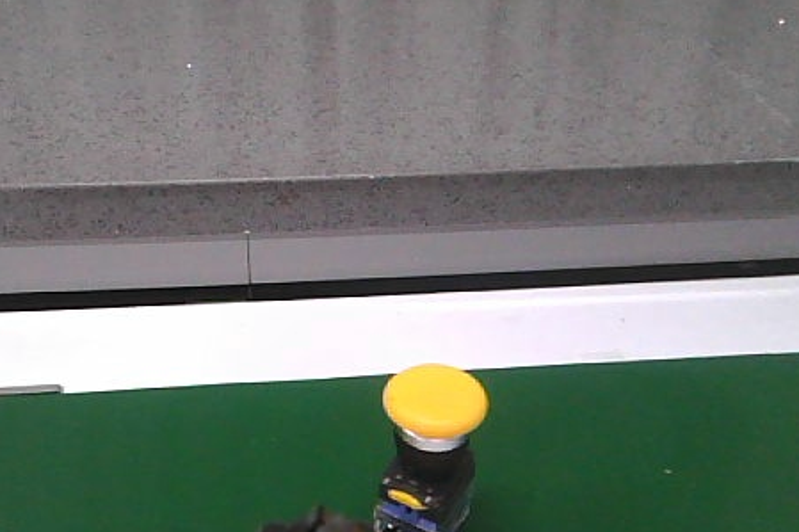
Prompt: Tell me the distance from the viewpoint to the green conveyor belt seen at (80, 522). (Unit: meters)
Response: 0.372

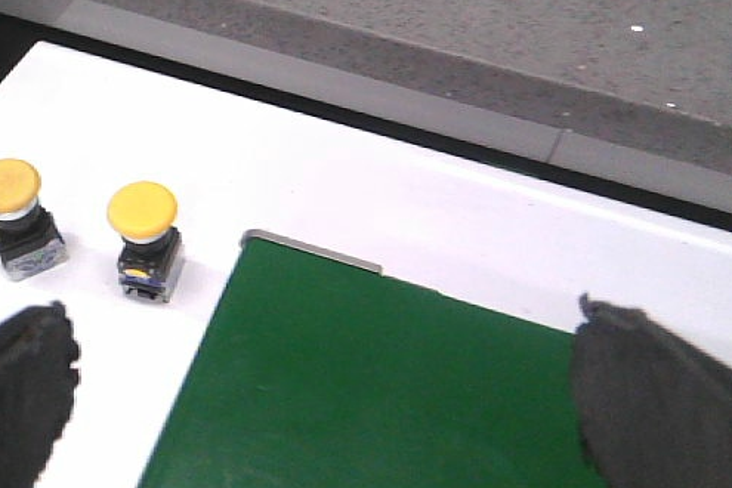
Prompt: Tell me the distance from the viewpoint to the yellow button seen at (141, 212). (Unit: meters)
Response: 0.395

